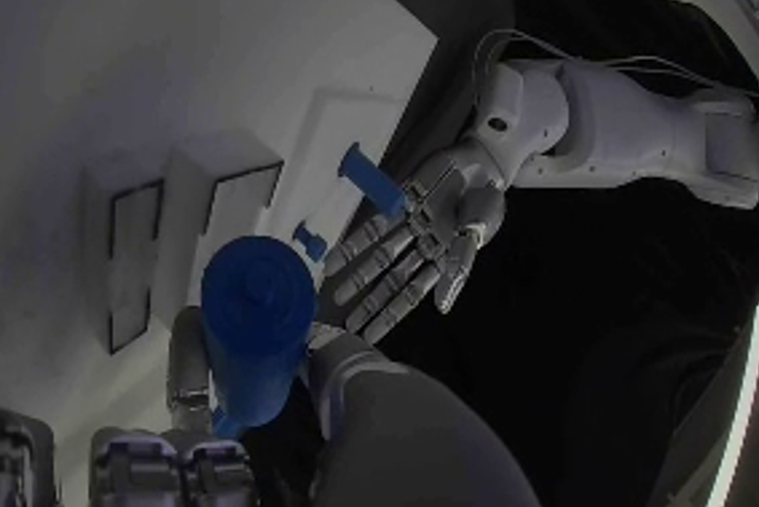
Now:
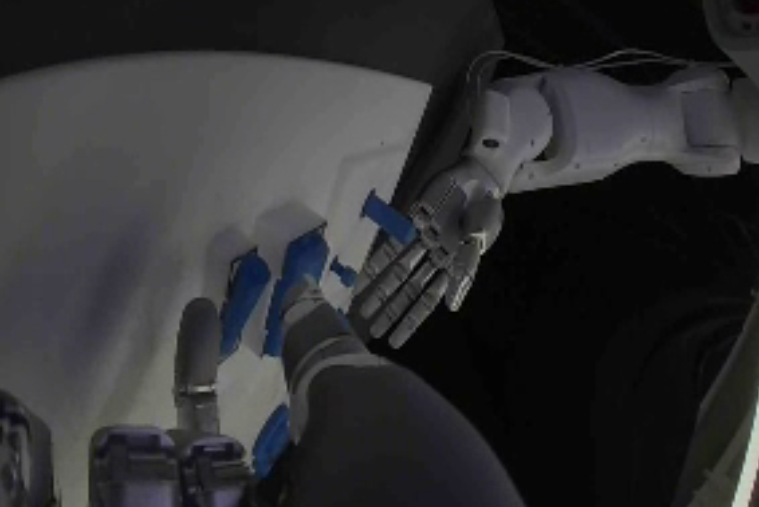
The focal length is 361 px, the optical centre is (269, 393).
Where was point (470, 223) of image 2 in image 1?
[467, 213]
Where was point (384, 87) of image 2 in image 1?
[384, 13]
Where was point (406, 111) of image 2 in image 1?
[404, 57]
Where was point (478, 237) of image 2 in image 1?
[475, 229]
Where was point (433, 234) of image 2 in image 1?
[423, 220]
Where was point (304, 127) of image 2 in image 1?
[261, 21]
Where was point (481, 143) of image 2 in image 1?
[487, 123]
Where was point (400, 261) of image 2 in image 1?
[383, 245]
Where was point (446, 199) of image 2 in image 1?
[442, 182]
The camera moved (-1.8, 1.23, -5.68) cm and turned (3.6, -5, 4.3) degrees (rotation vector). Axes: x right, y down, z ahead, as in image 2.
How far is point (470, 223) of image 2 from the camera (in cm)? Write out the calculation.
Match in image 1: (467, 213)
Lens distortion: too large to triangulate
Estimated depth ≈ 32.7 cm
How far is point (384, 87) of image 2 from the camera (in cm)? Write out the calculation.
Match in image 1: (384, 13)
Lens distortion: too large to triangulate
Estimated depth ≈ 20.2 cm
